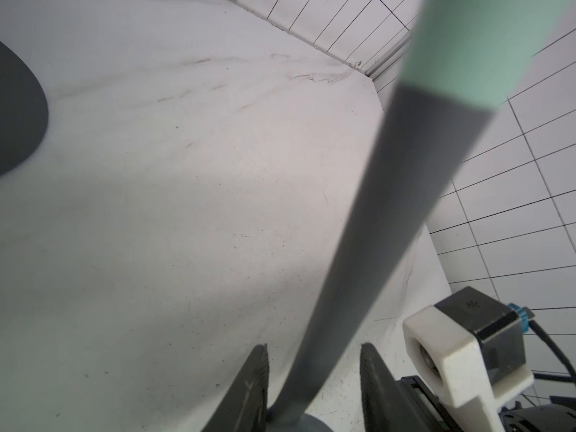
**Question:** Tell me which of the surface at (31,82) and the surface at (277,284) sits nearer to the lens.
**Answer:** The surface at (31,82)

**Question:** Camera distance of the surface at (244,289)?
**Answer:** 26.4 cm

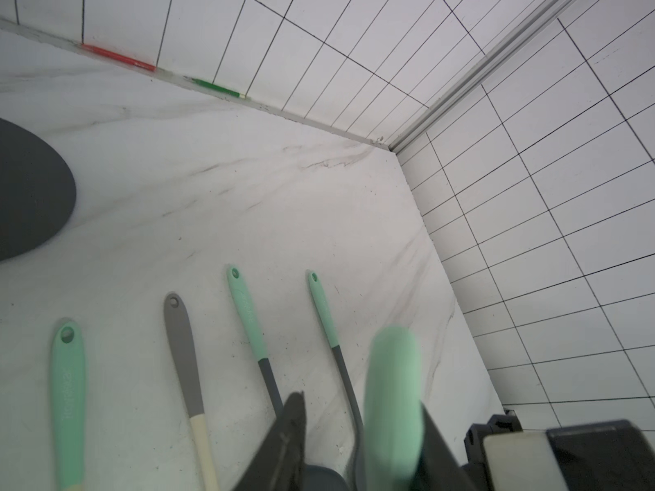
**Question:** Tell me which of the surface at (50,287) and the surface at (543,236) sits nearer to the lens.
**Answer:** The surface at (50,287)

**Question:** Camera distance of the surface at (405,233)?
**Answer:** 63.7 cm

